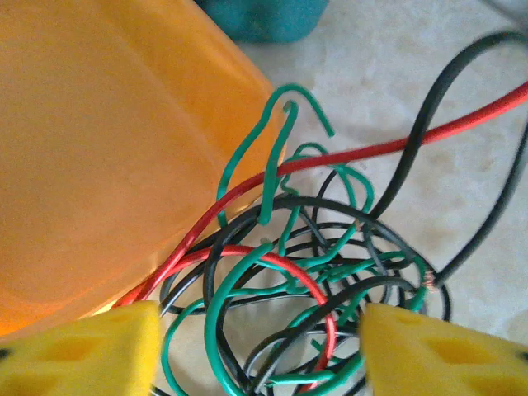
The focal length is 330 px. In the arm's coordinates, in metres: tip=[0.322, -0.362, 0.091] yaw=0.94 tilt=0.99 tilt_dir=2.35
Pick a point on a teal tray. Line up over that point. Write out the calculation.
Teal tray: at (264, 16)
Spot straight below the gripper: (223, 344)
Gap right in the picture ≈ 0.009 m
Gap up in the picture ≈ 0.207 m
Picture right, in the arm's axes = (cos(yaw), sin(yaw)) = (cos(0.94), sin(0.94)) = (0.590, 0.808)
Picture up, in the arm's axes = (-sin(yaw), cos(yaw)) = (-0.808, 0.590)
Move = gap right · picture right + gap up · picture up = 0.009 · (0.590, 0.808) + 0.207 · (-0.808, 0.590) = (-0.162, 0.129) m
Goal = tip + move = (0.322, -0.362) + (-0.162, 0.129) = (0.160, -0.233) m
Distance to move = √((-0.162)² + 0.129²) = 0.207 m
Lined up already (within 0.02 m)? 0.207 ≥ 0.02, so no
